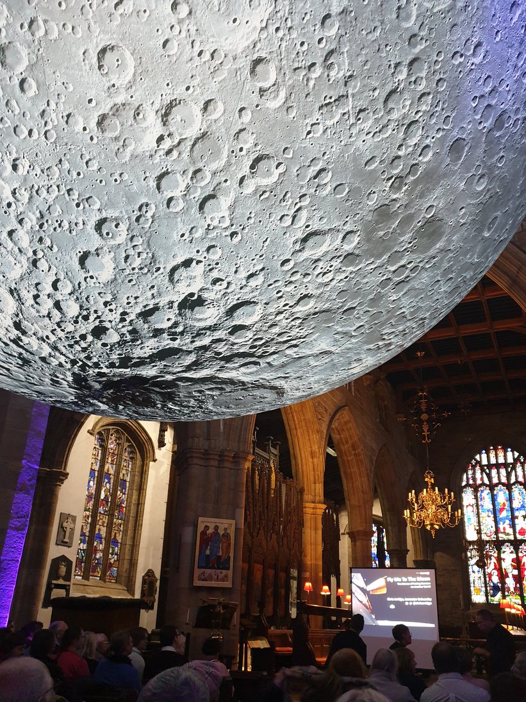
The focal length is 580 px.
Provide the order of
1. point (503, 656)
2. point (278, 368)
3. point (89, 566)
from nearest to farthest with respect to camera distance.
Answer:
1. point (278, 368)
2. point (503, 656)
3. point (89, 566)

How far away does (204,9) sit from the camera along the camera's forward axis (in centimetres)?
43

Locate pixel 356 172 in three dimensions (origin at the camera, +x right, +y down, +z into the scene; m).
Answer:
(0.08, -0.15, 0.50)

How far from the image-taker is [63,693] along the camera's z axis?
228cm

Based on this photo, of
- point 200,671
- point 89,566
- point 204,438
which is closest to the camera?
point 200,671

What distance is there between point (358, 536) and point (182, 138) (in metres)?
14.6

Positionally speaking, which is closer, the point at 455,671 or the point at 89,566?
the point at 455,671

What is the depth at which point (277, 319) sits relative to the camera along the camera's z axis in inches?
24.1

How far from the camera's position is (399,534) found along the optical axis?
1660 centimetres

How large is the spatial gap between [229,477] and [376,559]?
12499 mm

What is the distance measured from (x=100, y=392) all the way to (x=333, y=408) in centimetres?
1263

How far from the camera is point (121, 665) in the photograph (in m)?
3.06

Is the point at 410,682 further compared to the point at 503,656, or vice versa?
the point at 503,656

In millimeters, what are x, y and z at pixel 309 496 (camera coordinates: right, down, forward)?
(971, 3060, 12236)

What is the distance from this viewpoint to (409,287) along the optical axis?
2.11 ft

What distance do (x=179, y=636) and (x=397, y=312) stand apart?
4806 mm

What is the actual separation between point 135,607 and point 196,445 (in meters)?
2.49

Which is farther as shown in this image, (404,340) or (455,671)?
(455,671)

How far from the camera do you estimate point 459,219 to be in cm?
59

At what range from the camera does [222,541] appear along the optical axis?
778 cm

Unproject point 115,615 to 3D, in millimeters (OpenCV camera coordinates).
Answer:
(-2061, 3694, 8149)

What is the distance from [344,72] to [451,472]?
20116 millimetres

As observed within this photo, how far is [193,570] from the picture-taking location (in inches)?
294
